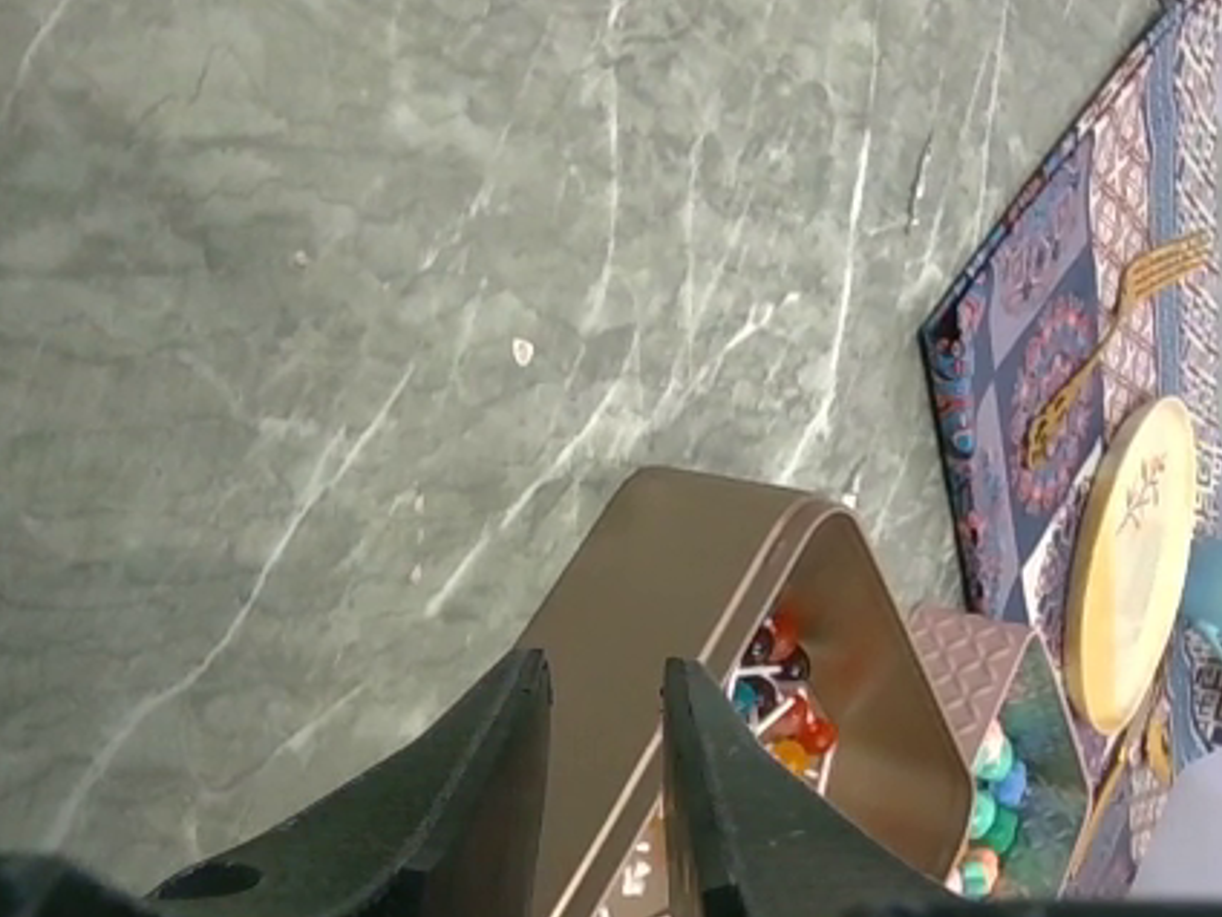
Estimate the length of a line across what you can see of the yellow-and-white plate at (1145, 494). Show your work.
Actual size ≈ 20.0 cm
Edge pixels: (1102, 731), (1157, 401)
Apparent size = √((1157 - 1102)² + (731 - 401)²) = 335 px
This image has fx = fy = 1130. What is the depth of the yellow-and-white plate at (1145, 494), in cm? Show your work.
Distance from the camera = focal length · actual size / apparent size = 1130 · 20.0 / 335 = 67.5 cm
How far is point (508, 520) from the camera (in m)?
0.278
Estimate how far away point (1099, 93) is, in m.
0.526
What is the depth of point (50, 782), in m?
0.201
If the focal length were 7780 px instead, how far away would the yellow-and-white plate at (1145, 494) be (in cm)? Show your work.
Distance from the camera = focal length · actual size / apparent size = 7780 · 20.0 / 335 = 464.5 cm
